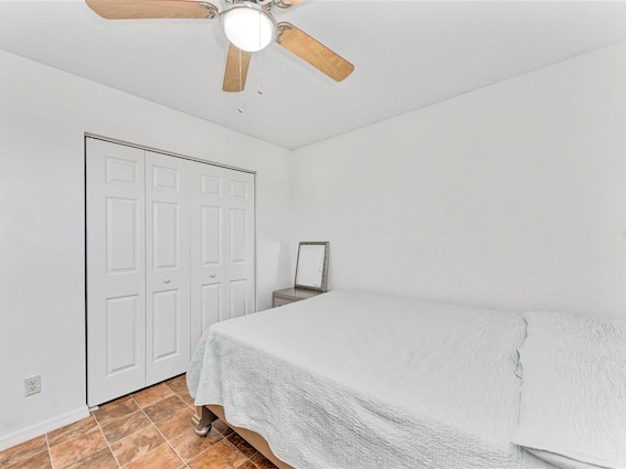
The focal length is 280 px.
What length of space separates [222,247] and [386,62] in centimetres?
215

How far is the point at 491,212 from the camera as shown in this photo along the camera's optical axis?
84.3 inches

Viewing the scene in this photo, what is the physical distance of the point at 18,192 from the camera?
1.71 meters

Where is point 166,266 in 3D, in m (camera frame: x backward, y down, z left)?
(-2.40, 0.28, 1.29)

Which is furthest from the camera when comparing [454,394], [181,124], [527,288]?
[181,124]

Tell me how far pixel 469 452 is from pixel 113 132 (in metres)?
2.76

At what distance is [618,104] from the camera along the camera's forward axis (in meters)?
1.72

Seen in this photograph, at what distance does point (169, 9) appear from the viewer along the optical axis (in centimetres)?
113

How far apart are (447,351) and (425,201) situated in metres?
1.42

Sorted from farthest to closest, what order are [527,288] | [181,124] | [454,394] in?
[181,124] > [527,288] > [454,394]

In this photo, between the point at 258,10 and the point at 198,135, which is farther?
the point at 198,135

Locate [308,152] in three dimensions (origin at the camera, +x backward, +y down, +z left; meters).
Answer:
(-3.39, -1.00, 0.06)

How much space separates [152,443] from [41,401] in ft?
2.68

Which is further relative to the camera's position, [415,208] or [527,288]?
[415,208]

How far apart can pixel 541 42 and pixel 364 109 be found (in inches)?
48.3

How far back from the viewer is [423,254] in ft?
8.10

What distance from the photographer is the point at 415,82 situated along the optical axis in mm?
2094

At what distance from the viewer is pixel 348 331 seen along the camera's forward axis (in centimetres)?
169

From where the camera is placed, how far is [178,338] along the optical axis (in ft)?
8.12

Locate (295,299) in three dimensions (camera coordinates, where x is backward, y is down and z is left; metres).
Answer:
(-2.96, 0.70, 0.19)

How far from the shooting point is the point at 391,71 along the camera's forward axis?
195cm

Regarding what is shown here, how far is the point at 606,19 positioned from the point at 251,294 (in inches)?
131

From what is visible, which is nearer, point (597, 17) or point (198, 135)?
point (597, 17)
